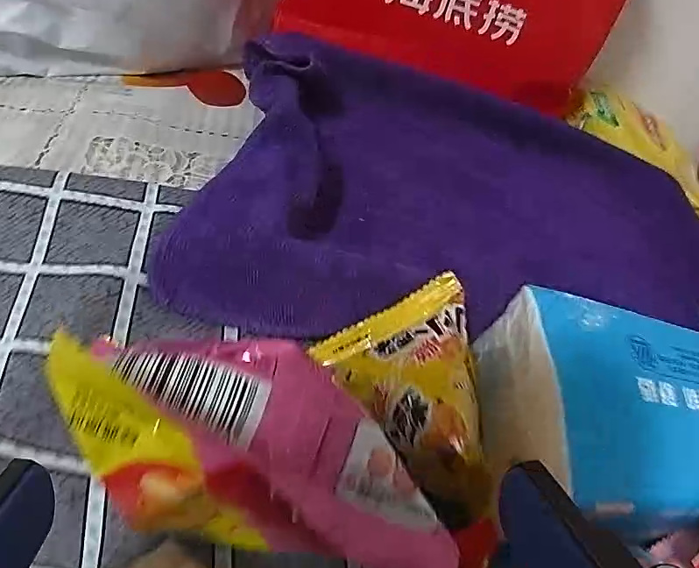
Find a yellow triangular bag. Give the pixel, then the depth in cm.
(419,386), 15.5 cm
